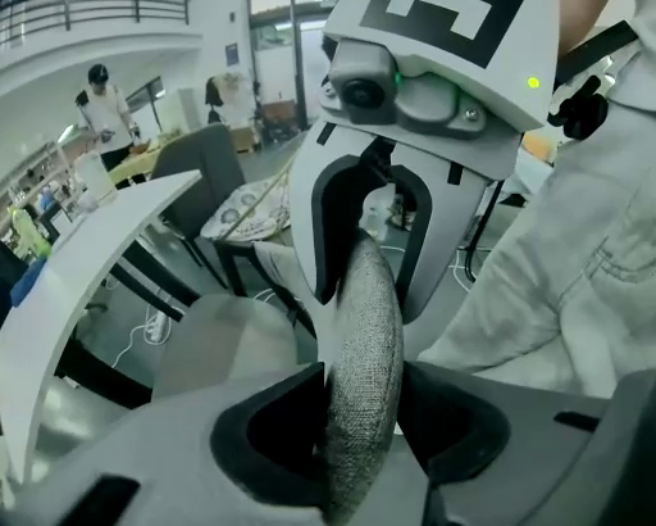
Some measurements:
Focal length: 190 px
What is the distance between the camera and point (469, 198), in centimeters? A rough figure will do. ~9 cm.
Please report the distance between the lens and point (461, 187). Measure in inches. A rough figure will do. ~3 in.
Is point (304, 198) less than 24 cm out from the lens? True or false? True.
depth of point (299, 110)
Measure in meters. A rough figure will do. ~3.46 m.
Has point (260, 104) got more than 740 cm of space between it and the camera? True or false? False.
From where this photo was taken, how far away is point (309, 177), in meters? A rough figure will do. ~0.12 m.
